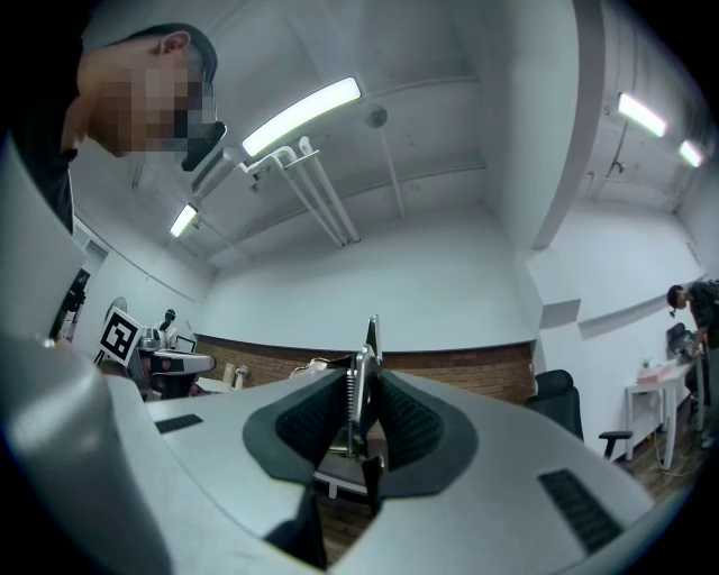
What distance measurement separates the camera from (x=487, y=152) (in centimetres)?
128.0

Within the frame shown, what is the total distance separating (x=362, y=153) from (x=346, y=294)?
162.8 centimetres

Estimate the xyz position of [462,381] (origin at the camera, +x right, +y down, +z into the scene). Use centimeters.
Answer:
(80.3, 74.9, 115.0)

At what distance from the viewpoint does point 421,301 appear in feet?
4.860

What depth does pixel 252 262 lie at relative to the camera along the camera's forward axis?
3.066 m

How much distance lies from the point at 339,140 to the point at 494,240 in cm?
197.1

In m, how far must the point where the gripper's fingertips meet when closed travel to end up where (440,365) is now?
1.470

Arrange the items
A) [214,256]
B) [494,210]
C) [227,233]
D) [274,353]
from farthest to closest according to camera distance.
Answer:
[214,256], [227,233], [274,353], [494,210]

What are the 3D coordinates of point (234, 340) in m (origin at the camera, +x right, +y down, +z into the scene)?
(-1.975, 0.814, 2.197)

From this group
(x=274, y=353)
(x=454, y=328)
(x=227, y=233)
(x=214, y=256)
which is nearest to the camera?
(x=454, y=328)

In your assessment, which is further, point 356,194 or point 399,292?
point 356,194

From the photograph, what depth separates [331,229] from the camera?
2039mm

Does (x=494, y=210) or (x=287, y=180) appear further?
(x=494, y=210)

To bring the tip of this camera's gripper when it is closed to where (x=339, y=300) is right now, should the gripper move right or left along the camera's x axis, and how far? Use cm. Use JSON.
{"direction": "left", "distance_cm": 23.5}

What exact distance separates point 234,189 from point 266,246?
1.423 meters

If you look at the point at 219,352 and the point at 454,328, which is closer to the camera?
the point at 454,328

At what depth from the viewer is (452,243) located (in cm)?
165.4

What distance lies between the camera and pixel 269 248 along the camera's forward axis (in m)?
2.916

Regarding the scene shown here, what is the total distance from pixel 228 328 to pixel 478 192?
4156 millimetres

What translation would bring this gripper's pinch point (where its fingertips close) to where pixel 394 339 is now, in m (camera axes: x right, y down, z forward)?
(0.286, 0.389, 1.300)

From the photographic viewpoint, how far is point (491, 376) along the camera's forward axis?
1.073m

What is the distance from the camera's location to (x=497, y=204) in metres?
1.480

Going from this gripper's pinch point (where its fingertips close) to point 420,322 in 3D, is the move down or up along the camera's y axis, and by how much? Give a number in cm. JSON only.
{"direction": "down", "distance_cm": 24.4}

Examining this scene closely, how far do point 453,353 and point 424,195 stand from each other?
176.9 cm

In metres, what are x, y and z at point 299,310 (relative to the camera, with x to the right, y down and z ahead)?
(-0.756, 0.269, 1.961)

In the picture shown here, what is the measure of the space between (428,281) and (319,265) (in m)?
1.389

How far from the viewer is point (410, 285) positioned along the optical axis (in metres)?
1.600
